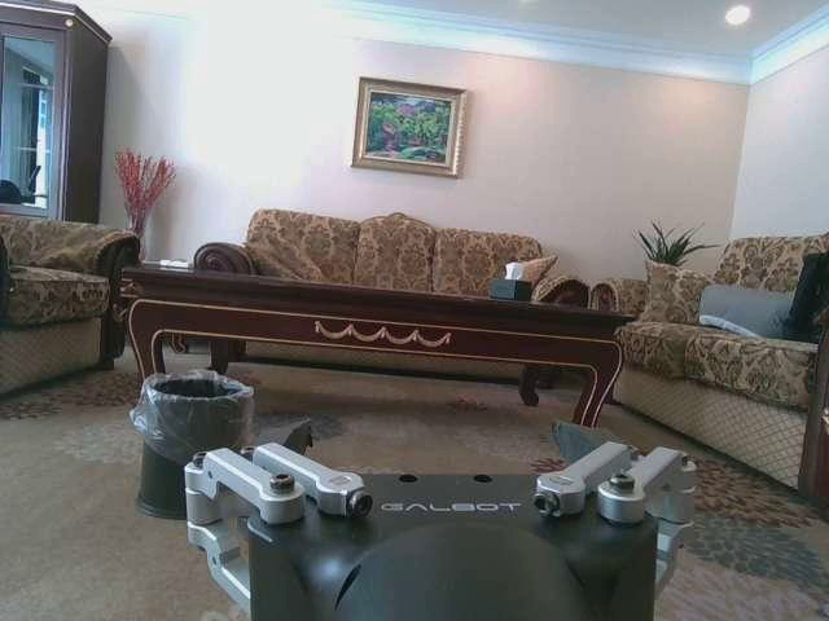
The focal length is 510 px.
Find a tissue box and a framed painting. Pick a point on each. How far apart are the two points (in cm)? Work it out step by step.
Tissue box: pixel (508, 287), depth ≈ 203.8 cm
Framed painting: pixel (409, 123), depth ≈ 373.3 cm
Offset in the image plane ≈ 135.7 cm
Depth offset = 373.3 - 203.8 = 169.5 cm
Total distance = √(offset in the image plane² + depth offset²) = √(135.7² + 169.5²) = 217.1 cm
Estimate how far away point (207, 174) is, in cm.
368.8
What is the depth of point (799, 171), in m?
3.351
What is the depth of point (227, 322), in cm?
166.3
